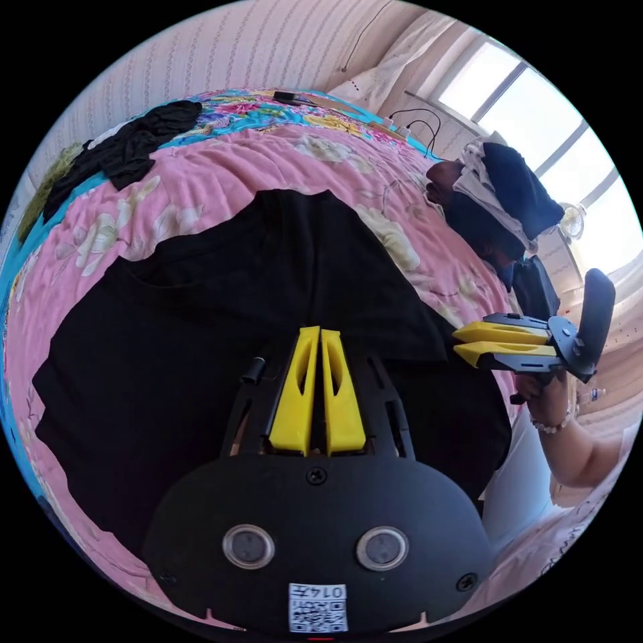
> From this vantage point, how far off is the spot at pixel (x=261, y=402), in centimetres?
7.2 cm
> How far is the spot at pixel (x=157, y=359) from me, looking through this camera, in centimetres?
11.0 cm
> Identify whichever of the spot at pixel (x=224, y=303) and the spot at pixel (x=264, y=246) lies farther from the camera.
the spot at pixel (x=264, y=246)
